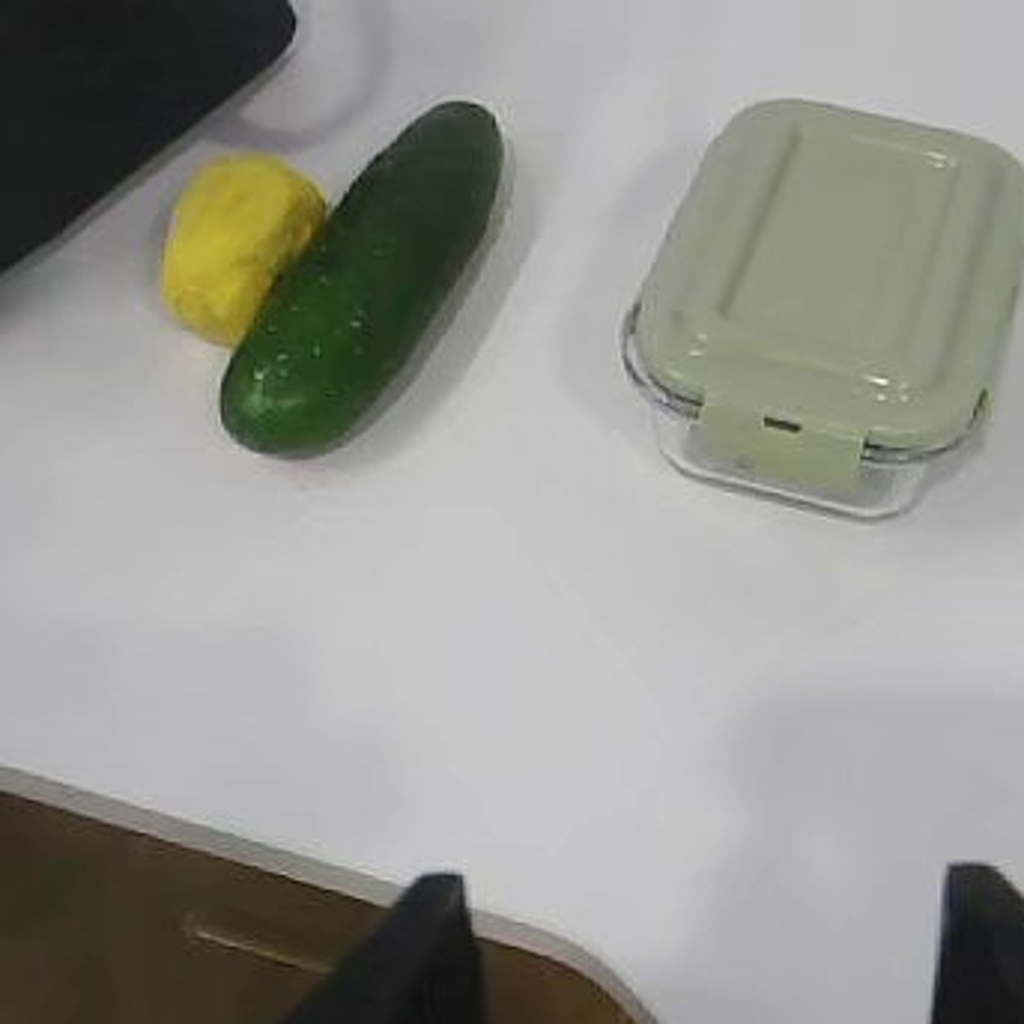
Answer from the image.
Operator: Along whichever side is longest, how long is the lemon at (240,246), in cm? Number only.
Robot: 6.2
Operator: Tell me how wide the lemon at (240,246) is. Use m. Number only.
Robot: 0.037
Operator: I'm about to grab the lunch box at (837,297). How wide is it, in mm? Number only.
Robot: 109
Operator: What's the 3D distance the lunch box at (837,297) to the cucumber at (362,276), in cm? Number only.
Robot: 14.6
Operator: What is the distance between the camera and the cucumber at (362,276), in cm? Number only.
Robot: 45.3
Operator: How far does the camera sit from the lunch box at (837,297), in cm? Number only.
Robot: 43.5
